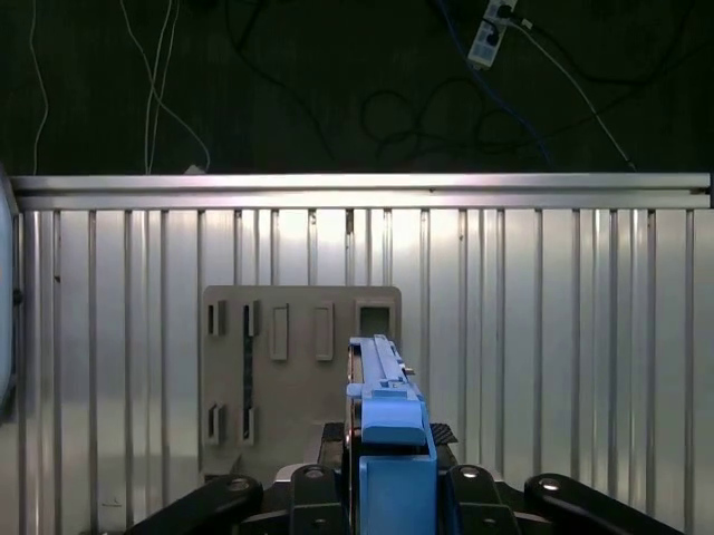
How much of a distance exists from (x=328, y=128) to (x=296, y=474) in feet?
4.212

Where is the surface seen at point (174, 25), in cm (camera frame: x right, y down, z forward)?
(-54.1, -74.6, 132.0)

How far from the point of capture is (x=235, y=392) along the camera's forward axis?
46.6cm

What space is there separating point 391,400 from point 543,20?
149.5cm

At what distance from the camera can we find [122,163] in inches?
52.42

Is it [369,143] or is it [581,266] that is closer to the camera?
[581,266]

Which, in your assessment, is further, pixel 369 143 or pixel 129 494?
pixel 369 143

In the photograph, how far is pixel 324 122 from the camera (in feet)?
4.274

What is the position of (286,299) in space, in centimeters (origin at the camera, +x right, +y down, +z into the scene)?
(-7.1, 2.8, 46.3)

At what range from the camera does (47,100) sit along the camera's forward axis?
1.345 m

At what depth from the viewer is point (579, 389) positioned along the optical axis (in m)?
0.467

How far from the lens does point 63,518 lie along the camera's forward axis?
1.572ft

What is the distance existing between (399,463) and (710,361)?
502mm

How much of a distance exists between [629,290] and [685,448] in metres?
0.177

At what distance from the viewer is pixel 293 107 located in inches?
51.37

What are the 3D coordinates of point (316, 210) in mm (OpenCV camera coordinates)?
(-41, -67, 477)

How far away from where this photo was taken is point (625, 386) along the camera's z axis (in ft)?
1.527

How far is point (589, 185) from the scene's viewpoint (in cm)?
46.4

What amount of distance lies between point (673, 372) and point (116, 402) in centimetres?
59.7

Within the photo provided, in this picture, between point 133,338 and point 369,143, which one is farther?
point 369,143

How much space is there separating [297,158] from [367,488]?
1266mm
